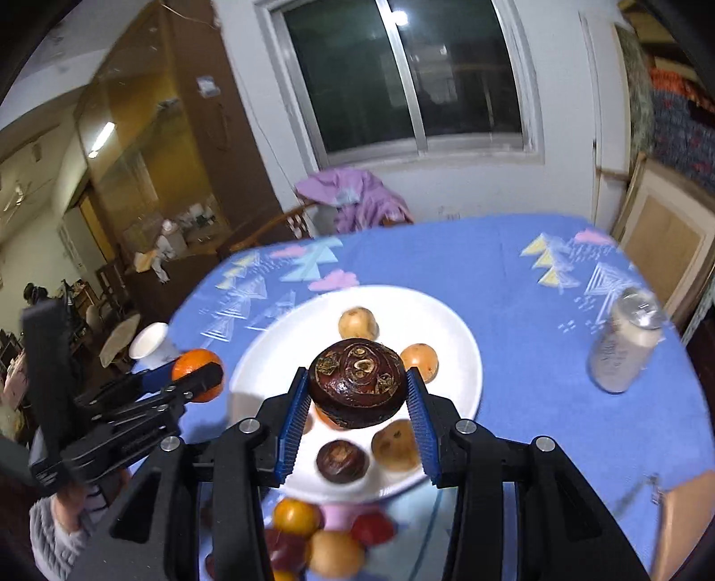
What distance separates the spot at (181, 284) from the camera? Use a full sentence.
Relative to the camera, the spot at (181, 284) sits at a depth of 119.9 cm.
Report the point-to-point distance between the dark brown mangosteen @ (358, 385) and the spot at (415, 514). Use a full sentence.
The vector from the dark brown mangosteen @ (358, 385) to the spot at (415, 514) has a length of 14.8 cm.
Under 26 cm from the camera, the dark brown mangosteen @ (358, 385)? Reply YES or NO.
YES
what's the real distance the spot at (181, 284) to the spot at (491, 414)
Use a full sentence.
Measured point to point, the spot at (181, 284) and the spot at (491, 414) are 143.9 cm apart.
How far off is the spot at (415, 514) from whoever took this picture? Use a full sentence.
The distance between the lens and the spot at (415, 514) is 16.8 cm.
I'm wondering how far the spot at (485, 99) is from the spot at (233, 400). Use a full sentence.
Going straight from the spot at (233, 400) to the spot at (485, 99) covers 145.2 cm.
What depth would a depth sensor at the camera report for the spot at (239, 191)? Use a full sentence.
Looking through the camera, the spot at (239, 191) is about 114.4 cm away.
